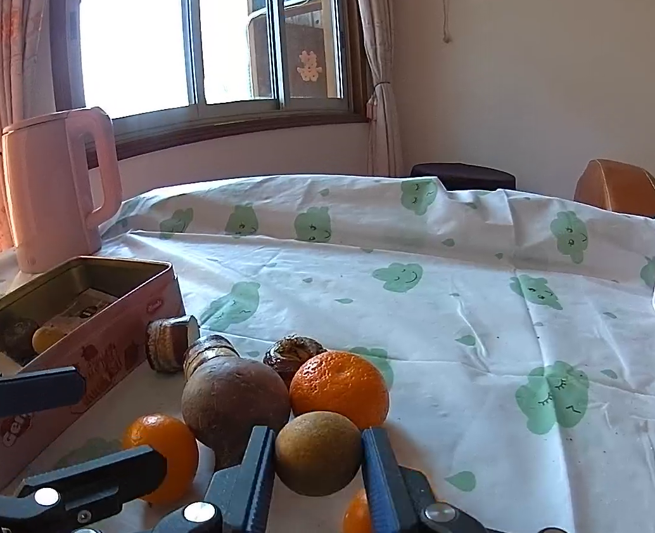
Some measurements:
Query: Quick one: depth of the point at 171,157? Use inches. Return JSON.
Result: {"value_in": 52.4}
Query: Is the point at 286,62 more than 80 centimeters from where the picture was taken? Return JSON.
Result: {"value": true}
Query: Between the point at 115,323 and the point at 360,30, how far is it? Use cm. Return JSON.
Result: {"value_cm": 243.2}
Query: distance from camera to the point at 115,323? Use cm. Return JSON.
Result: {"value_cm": 21.4}
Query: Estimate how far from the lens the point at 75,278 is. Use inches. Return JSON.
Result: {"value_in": 12.6}
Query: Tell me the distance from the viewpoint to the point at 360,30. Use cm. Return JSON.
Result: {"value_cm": 208.9}
